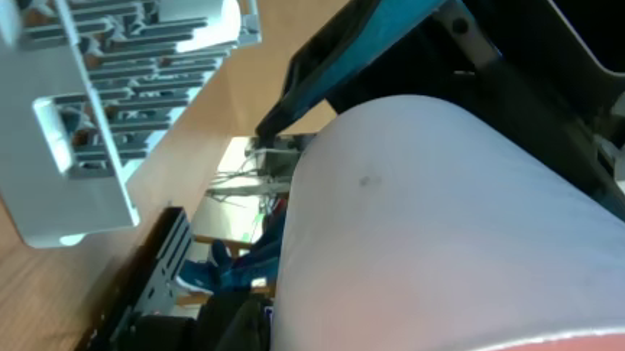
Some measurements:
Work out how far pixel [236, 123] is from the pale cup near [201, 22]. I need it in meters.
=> 0.426 m
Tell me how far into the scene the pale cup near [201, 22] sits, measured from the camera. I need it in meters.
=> 0.543 m
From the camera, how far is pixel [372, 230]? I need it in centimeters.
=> 7.8 cm
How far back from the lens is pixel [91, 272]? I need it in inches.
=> 17.6 in
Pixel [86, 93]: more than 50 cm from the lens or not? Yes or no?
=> no
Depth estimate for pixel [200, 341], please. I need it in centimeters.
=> 42.7 cm
